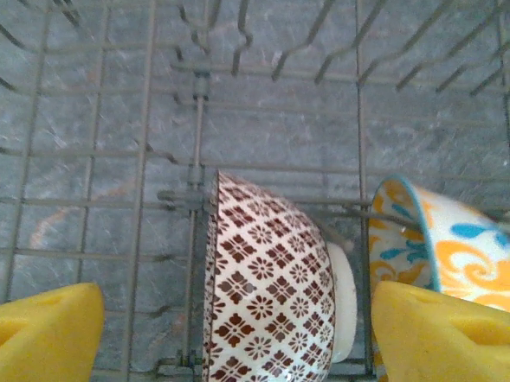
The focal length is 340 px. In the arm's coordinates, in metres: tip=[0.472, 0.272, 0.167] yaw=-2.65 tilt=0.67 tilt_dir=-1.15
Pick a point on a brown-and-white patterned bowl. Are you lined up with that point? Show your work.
Brown-and-white patterned bowl: pixel (267, 287)
Where the gripper would land if lowered vertically: (235, 292)
Offset right in the image: about 0.011 m
Offset up in the image: about 0.001 m
Image right, in the arm's axes = (cos(yaw), sin(yaw)) = (cos(-2.65), sin(-2.65)) = (-0.882, -0.472)
Image up, in the arm's axes = (-sin(yaw), cos(yaw)) = (0.472, -0.882)
Move = offset right * image right + offset up * image up = 0.011 * (-0.882, -0.472) + 0.001 * (0.472, -0.882) = (-0.009, -0.006) m
New position = tip + move = (0.472, 0.272) + (-0.009, -0.006) = (0.463, 0.266) m
Distance to move = sqrt((-0.009)^2 + (-0.006)^2) = 0.011 m
Lined up (within 0.02 m)? 0.011 < 0.02, so yes
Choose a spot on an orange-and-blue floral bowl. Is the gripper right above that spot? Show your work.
Orange-and-blue floral bowl: pixel (441, 235)
Where the gripper would land if lowered vertically: (235, 292)
Offset right in the image: about 0.077 m
Offset up in the image: about 0.018 m
Image right, in the arm's axes = (cos(yaw), sin(yaw)) = (cos(-2.65), sin(-2.65)) = (-0.882, -0.472)
Image up, in the arm's axes = (-sin(yaw), cos(yaw)) = (0.472, -0.882)
Move = offset right * image right + offset up * image up = 0.077 * (-0.882, -0.472) + 0.018 * (0.472, -0.882) = (-0.059, -0.052) m
New position = tip + move = (0.472, 0.272) + (-0.059, -0.052) = (0.413, 0.220) m
Distance to move = sqrt((-0.059)^2 + (-0.052)^2) = 0.079 m
Lined up (within 0.02 m)? 0.079 >= 0.02, so no
